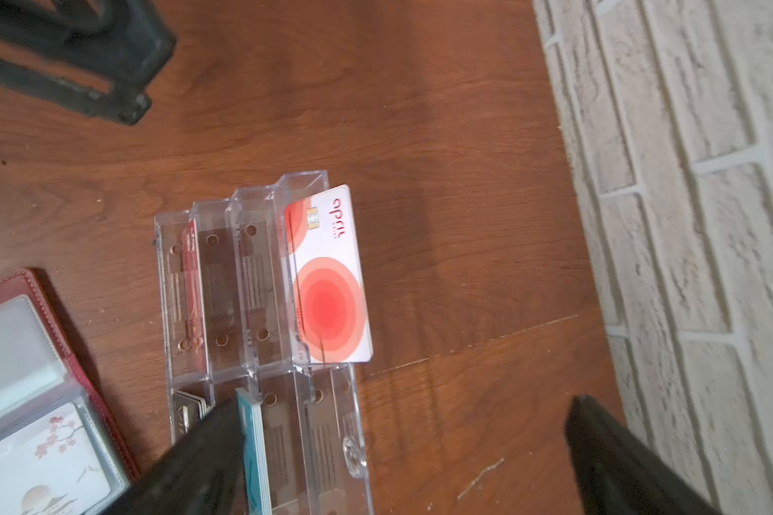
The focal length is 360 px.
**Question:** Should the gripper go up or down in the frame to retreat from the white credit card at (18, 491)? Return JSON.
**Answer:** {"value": "up"}

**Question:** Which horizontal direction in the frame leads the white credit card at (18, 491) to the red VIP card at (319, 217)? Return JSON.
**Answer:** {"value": "right"}

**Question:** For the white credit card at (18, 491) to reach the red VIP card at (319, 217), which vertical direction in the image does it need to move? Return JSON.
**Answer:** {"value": "up"}

